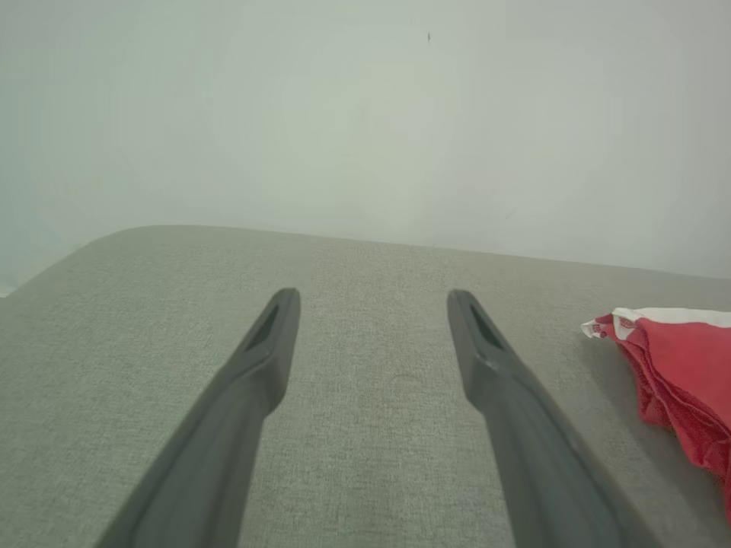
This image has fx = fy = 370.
what is distance of the garment at 710,380 to the camera

0.224m

How much distance lies between the spot at 410,173 and the spot at 322,379, point to point?

0.445m

What's the range from the camera to the spot at 465,278?

0.389m

Checking: how far is the spot at 663,389 from my camera right now?

0.221m

Taking 0.96m as the threshold, is the spot at 410,173 beyond it from the camera? Answer yes or no.

no

Range to the spot at 322,379?

0.250m

